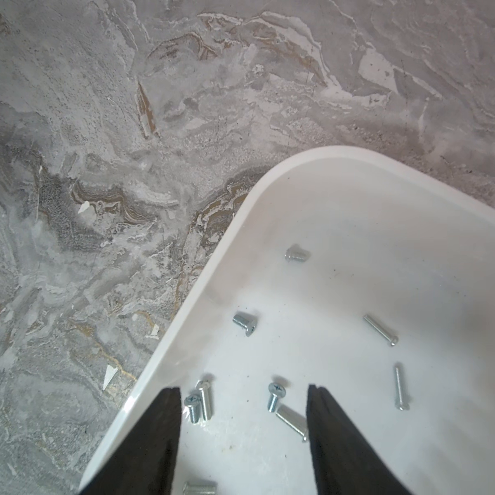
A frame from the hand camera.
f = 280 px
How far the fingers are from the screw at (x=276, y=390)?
10 cm
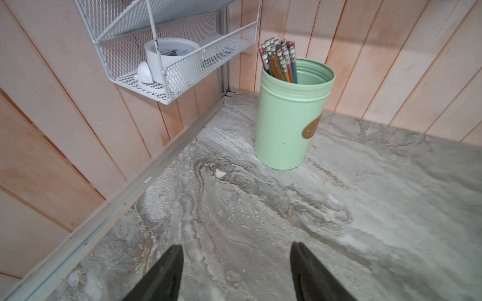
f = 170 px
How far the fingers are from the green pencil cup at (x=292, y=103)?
20 cm
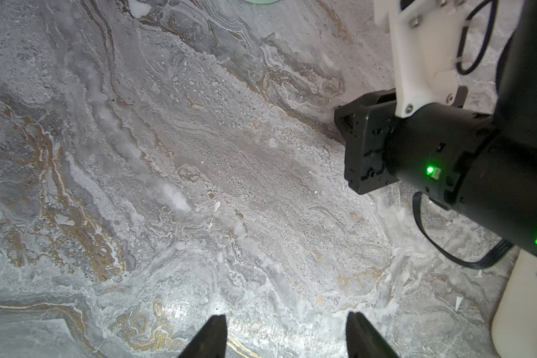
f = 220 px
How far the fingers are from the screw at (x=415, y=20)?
17 cm
